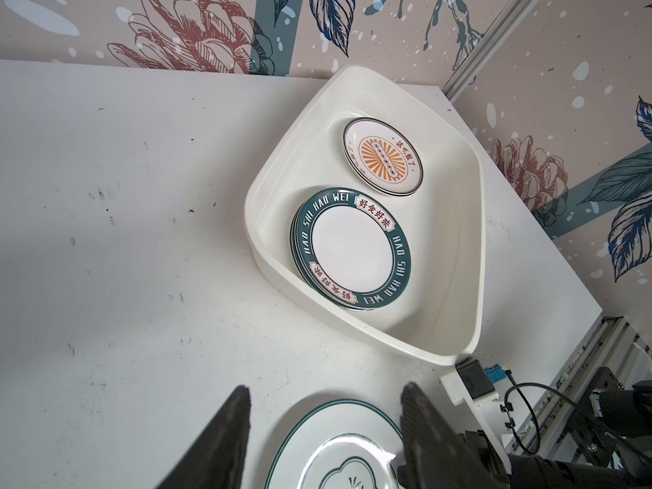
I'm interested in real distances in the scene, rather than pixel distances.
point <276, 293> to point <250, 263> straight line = 5 cm
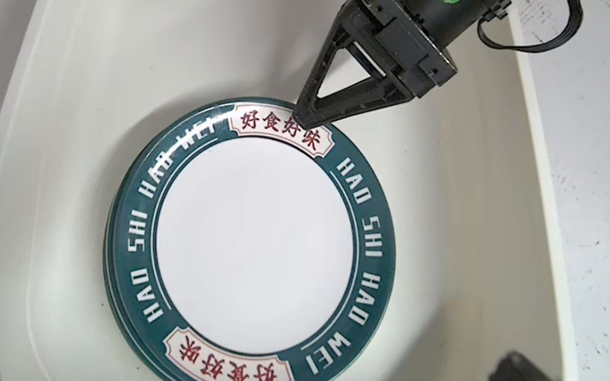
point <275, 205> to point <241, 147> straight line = 5 cm
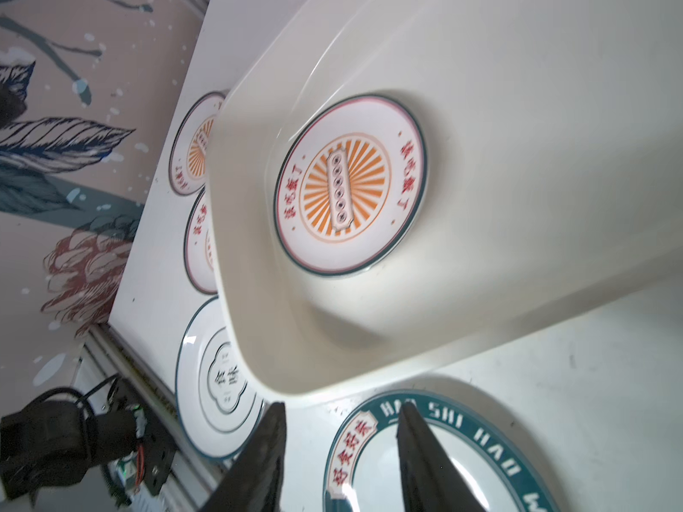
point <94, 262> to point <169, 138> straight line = 30 cm
